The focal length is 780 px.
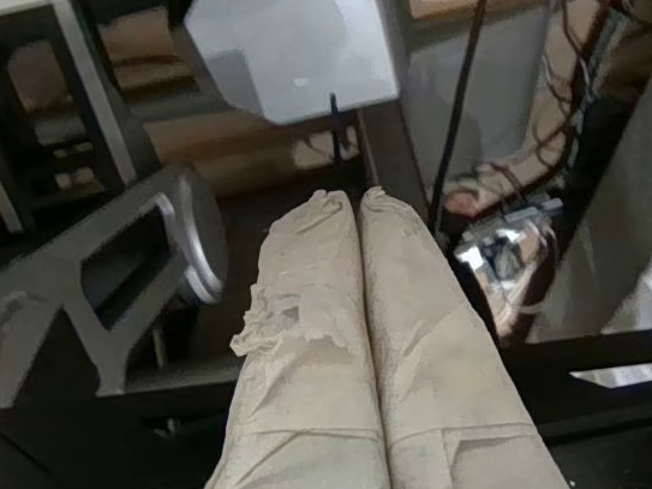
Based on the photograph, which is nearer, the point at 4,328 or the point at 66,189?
the point at 4,328

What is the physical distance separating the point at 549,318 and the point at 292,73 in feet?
3.474

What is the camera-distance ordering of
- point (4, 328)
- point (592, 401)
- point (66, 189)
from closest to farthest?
point (592, 401) < point (4, 328) < point (66, 189)

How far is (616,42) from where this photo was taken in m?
1.010

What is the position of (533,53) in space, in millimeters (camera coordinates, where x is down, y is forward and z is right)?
(-245, 1012, 266)

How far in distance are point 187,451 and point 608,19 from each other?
0.952 metres

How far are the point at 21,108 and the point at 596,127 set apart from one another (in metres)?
0.838

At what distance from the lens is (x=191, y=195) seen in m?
0.594

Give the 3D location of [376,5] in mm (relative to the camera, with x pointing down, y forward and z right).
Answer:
(-179, 586, 37)

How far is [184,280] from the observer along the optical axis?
0.576 m

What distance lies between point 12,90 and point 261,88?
0.194 meters

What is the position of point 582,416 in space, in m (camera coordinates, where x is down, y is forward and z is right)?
(0.035, 0.159, 0.052)

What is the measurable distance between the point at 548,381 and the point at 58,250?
0.268 meters

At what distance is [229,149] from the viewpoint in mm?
1006

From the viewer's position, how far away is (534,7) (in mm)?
951

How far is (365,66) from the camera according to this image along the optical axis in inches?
24.77

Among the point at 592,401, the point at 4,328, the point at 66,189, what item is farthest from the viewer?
the point at 66,189

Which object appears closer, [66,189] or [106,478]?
[106,478]

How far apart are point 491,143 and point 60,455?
1.042 meters

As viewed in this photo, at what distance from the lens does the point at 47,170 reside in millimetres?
587

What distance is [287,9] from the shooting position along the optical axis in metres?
0.580

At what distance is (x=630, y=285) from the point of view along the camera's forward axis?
3.578 ft
